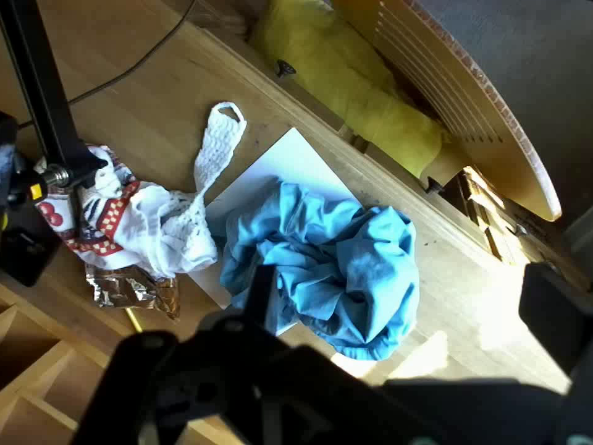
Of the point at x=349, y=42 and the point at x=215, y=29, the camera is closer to the point at x=215, y=29.
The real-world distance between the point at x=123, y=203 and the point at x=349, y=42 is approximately 0.452 m.
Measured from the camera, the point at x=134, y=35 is 0.572 m away.
